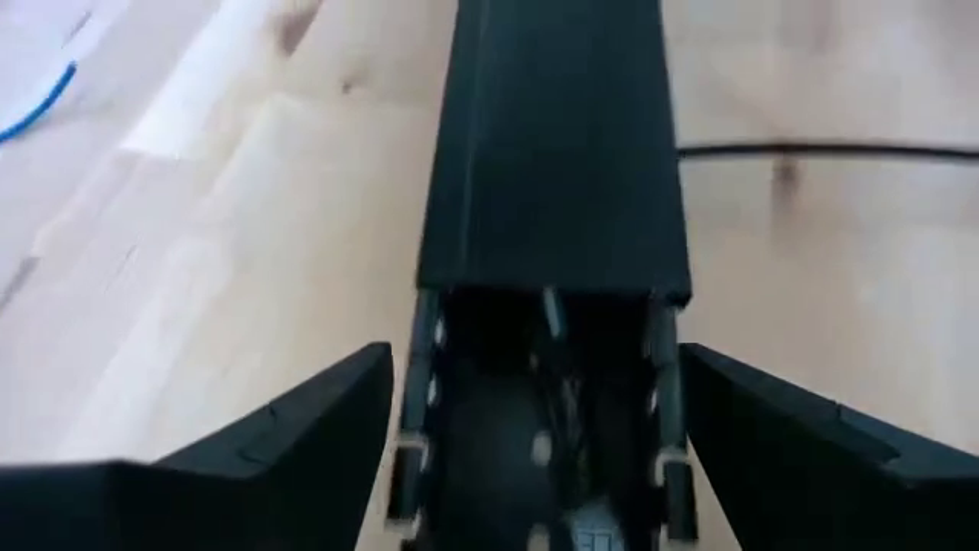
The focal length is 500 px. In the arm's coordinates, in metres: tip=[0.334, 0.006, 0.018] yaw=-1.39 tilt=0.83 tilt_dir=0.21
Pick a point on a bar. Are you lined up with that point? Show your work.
Bar: pixel (551, 230)
Spot straight below the gripper: (539, 367)
Offset right in the picture ~ 0.002 m
Offset up in the picture ~ 0.019 m
Picture right, in the arm's axes = (cos(yaw), sin(yaw)) = (cos(-1.39), sin(-1.39)) = (0.180, -0.984)
Picture up, in the arm's axes = (-sin(yaw), cos(yaw)) = (0.984, 0.180)
Move = offset right * picture right + offset up * picture up = 0.002 * (0.180, -0.984) + 0.019 * (0.984, 0.180) = (0.019, 0.001) m
New position = tip + move = (0.334, 0.006) + (0.019, 0.001) = (0.353, 0.007) m
Length of the move = sqrt(0.019**2 + 0.001**2) = 0.019 m
Lined up (within 0.02 m)? 0.019 < 0.02, so yes
